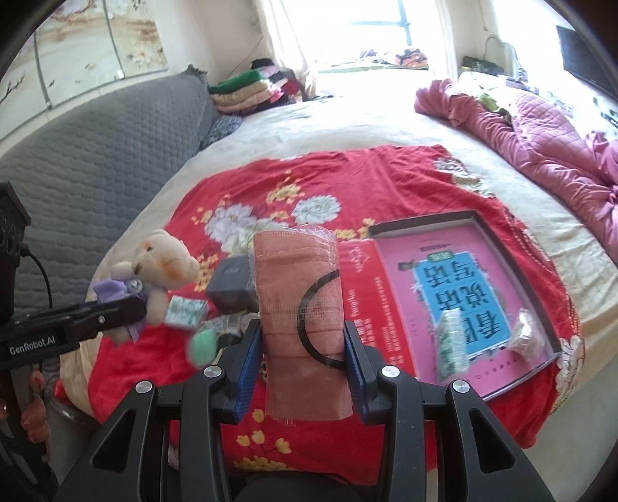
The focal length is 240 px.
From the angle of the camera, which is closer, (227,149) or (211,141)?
(227,149)

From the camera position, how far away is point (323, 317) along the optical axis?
0.10 metres

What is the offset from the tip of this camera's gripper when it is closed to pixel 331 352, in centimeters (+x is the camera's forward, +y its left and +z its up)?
(-3.1, -1.1, -0.2)

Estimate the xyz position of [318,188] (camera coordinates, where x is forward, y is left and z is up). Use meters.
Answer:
(0.563, -0.034, 0.186)

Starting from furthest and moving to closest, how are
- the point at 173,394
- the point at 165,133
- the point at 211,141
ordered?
the point at 211,141 → the point at 165,133 → the point at 173,394

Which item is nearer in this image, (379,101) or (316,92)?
(379,101)

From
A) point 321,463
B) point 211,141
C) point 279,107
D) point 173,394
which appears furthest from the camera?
point 279,107

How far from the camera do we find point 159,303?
6.11 inches

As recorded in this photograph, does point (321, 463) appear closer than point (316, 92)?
Yes

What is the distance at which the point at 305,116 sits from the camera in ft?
3.82

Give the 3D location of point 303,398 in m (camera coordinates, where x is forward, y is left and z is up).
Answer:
(0.096, 0.000, -0.061)

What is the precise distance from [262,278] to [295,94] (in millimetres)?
2529

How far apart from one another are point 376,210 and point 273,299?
405mm

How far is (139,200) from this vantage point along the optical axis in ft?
2.55

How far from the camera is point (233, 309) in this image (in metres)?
0.34

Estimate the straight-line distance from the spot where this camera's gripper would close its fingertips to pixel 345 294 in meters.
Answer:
0.12

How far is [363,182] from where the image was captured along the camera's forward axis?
1.774 feet

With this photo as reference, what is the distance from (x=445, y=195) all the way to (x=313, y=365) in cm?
48.2

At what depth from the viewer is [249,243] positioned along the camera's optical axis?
1.535ft

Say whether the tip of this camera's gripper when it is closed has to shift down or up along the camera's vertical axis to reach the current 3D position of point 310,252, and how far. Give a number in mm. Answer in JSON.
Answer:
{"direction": "up", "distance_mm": 42}

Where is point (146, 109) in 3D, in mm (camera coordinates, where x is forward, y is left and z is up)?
(821, 798, 786)

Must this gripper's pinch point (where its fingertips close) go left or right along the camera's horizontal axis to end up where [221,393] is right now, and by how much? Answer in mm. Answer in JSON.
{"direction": "left", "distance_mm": 30}

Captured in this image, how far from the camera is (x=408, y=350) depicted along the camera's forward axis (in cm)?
19.1

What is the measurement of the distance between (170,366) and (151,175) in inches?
36.04

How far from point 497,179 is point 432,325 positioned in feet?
1.70

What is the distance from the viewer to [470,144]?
0.62 m

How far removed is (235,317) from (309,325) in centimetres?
25.2
